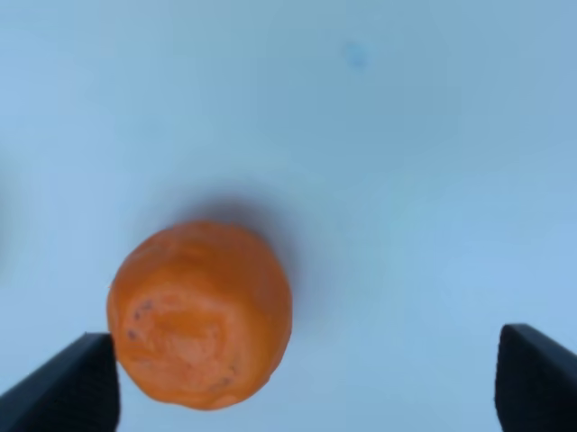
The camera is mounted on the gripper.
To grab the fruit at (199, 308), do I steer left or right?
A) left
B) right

A

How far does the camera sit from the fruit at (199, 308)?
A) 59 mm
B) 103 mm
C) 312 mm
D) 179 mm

D

